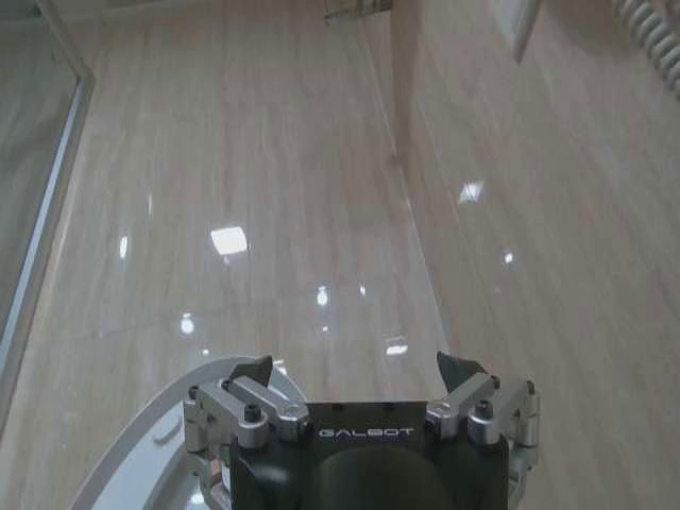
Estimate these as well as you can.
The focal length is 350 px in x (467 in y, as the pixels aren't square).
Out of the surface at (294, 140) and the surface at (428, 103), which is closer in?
the surface at (428, 103)
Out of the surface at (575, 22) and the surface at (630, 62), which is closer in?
the surface at (630, 62)
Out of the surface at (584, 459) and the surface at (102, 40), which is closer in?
the surface at (584, 459)
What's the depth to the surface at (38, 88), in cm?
It's roughly 107.7 centimetres from the lens.
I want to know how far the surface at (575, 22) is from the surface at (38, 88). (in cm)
144.5 centimetres
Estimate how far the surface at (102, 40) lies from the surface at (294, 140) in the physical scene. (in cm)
Around 86.5 centimetres.
